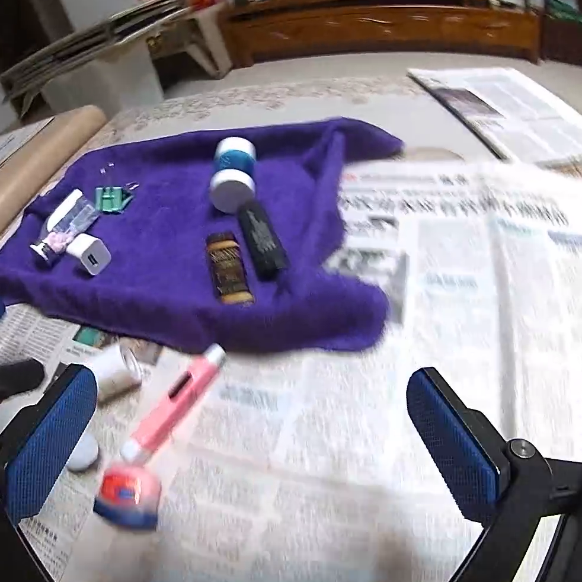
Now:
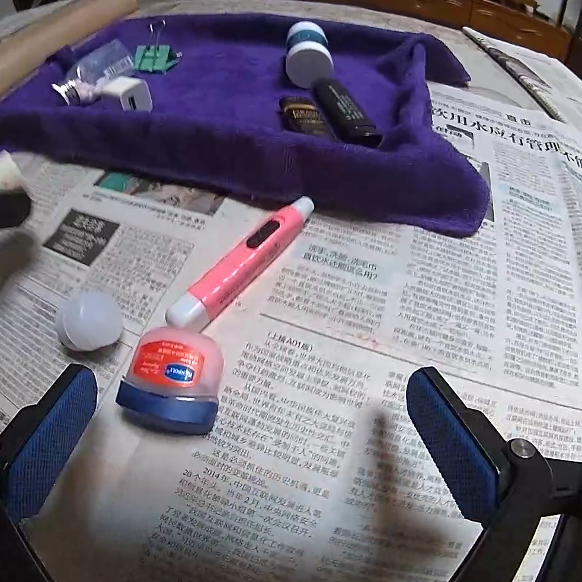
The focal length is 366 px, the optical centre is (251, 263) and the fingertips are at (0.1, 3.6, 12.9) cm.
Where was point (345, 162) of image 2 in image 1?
[239, 321]
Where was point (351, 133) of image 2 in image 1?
[262, 268]
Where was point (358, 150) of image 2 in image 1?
[248, 308]
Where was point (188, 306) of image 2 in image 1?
[131, 448]
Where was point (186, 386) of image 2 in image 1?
[131, 503]
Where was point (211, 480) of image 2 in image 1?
[159, 559]
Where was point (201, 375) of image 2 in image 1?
[140, 495]
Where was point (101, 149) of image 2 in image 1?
[71, 310]
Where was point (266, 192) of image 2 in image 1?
[189, 344]
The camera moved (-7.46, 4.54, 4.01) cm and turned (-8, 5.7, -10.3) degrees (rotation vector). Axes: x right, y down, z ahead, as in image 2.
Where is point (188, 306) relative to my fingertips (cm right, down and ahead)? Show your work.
Match in image 1: (131, 448)
Lens distortion: too large to triangulate
Depth by eye ≈ 13.9 cm
Right of the camera = (x − centre x) × depth / focal length = (188 − 251) × 13.9 / 366 = -2.4 cm
Down from the camera = (y − centre y) × depth / focal length = (306 − 263) × 13.9 / 366 = 1.6 cm
Offset = (right, down, depth) − fingertips = (-2.4, 1.6, 13.9) − (0.1, 3.6, 12.9) = (-2.5, -2.0, 1.0) cm
Between the fingers? maybe
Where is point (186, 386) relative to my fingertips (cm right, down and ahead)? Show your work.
Match in image 1: (131, 503)
Lens distortion: too large to triangulate
Depth by eye ≈ 11.7 cm
Right of the camera ≈ -2.2 cm
Down from the camera ≈ 4.1 cm
Offset = (right, down, depth) − fingertips = (-2.2, 4.1, 11.7) − (0.1, 3.6, 12.9) = (-2.3, 0.5, -1.2) cm
Between the fingers? maybe
